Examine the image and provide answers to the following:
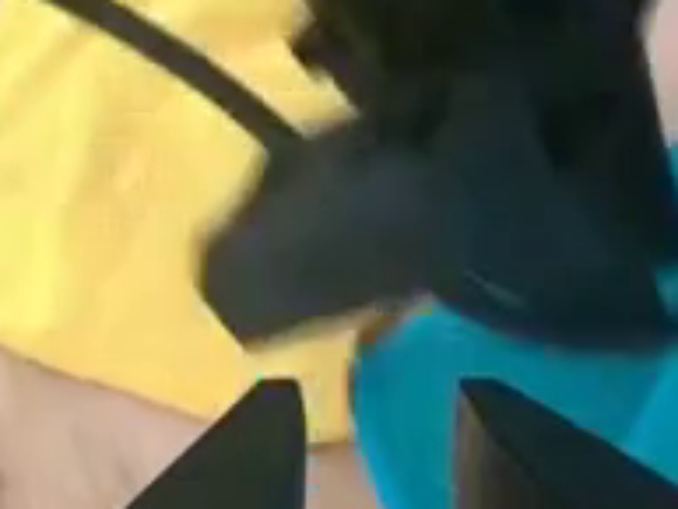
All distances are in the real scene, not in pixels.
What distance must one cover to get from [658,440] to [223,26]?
0.793ft

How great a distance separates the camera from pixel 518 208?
174mm

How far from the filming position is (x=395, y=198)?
0.168 metres

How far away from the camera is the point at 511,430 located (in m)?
0.094

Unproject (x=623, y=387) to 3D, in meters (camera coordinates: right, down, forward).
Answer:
(0.073, 0.034, 0.300)

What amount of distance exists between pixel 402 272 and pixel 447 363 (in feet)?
0.509

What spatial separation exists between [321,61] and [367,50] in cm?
1.8

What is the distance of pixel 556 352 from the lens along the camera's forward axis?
0.313 m

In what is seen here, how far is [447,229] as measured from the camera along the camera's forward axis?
0.168m

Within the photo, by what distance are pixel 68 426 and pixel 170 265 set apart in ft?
0.218

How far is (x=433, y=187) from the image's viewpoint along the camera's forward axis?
0.546 feet

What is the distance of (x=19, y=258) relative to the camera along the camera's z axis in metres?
0.435

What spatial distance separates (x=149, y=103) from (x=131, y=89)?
0.013 m

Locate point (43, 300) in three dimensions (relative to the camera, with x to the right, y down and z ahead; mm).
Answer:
(-111, 17, 420)

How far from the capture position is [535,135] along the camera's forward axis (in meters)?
0.179

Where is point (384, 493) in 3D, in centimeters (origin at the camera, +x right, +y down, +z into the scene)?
(1.2, 6.8, 32.9)

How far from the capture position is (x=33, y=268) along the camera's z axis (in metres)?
0.430
